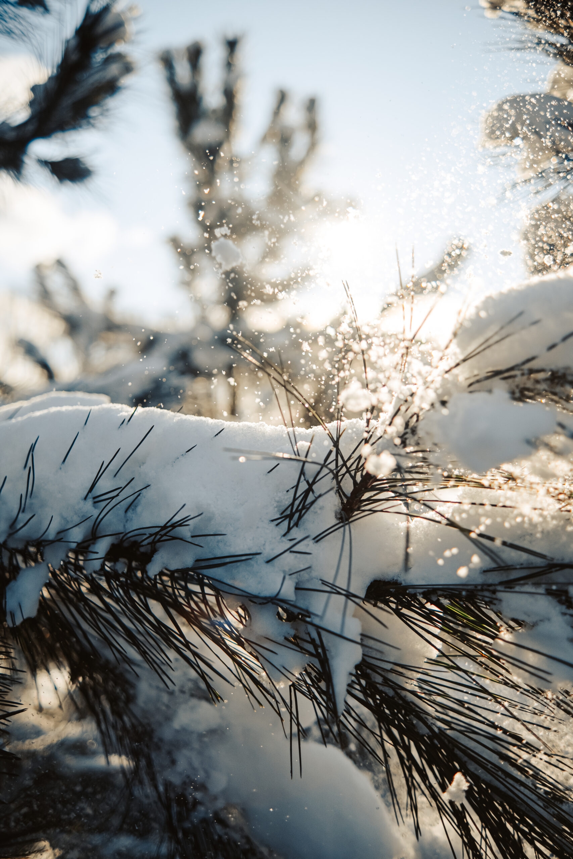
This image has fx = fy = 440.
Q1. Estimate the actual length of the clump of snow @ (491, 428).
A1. 7.5 cm

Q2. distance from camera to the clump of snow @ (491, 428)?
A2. 26.5 cm

